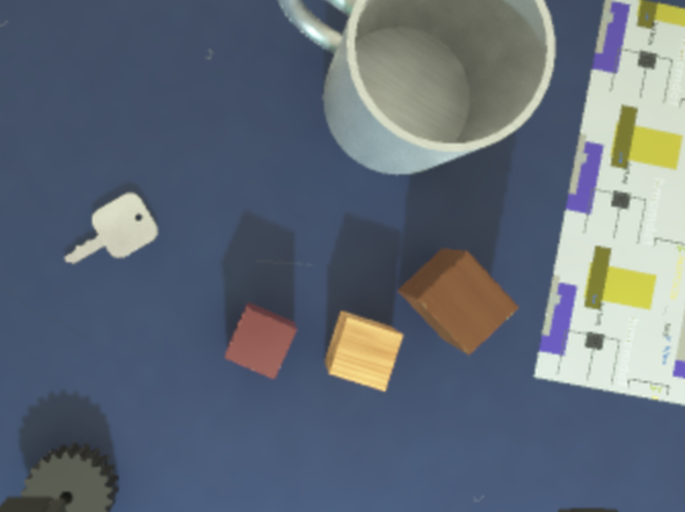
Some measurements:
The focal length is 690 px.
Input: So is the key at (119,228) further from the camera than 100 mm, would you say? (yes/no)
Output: yes
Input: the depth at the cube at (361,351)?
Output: ~339 mm
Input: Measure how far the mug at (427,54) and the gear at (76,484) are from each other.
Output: ~279 mm
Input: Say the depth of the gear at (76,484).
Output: ~336 mm
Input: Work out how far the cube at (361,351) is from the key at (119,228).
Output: ~137 mm
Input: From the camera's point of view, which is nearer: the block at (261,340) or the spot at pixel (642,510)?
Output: the block at (261,340)
